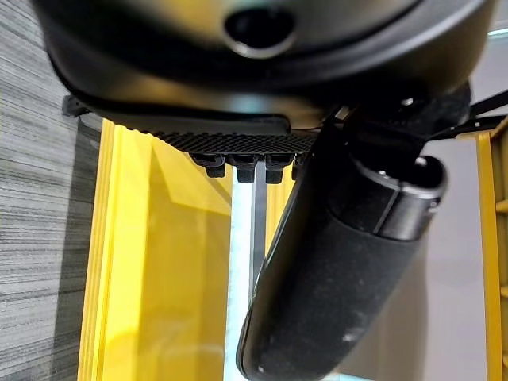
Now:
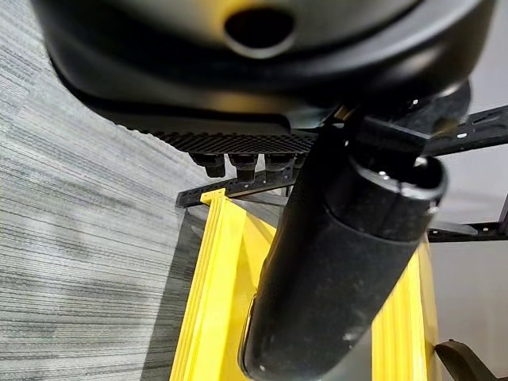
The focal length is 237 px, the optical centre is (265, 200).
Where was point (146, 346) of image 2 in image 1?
[56, 271]
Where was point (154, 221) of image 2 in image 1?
[36, 134]
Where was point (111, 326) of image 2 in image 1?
[4, 253]
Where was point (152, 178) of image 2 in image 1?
[24, 77]
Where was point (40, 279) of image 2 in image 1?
out of view
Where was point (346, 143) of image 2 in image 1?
on the gripper
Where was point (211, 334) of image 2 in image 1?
[125, 247]
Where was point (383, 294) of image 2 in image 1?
on the gripper
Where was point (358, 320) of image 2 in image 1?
on the gripper
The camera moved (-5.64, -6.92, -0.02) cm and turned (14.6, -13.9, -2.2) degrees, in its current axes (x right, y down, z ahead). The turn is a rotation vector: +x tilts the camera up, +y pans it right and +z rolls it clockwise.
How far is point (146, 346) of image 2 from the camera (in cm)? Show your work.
Same point in image 1: (56, 271)
Lens distortion: small
Corrected for the turn = (56, 271) rotated by (-14.6, 13.9, 2.2) degrees = (124, 318)
Shift in y = 318 - 346 = -28 px
Pixels from centre = 318 - 200 = 118 px
Depth = (focal length * move down - pixels from centre * move ahead) / shift = (237 * (-6.92) - 118 * (-0.02)) / (-28) = (-1640.04 - (-2.36)) / (-28) = -1637.68 / (-28) = 58.5 cm
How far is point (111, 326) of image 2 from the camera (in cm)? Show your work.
Same point in image 1: (4, 253)
Lens distortion: small
Corrected for the turn = (4, 253) rotated by (-14.6, 13.9, 2.2) degrees = (90, 295)
Shift in y = 295 - 326 = -31 px
Pixels from centre = 295 - 200 = 95 px
Depth = (focal length * move down - pixels from centre * move ahead) / shift = (237 * (-6.92) - 95 * (-0.02)) / (-31) = (-1640.04 - (-1.9)) / (-31) = -1638.14 / (-31) = 52.8 cm
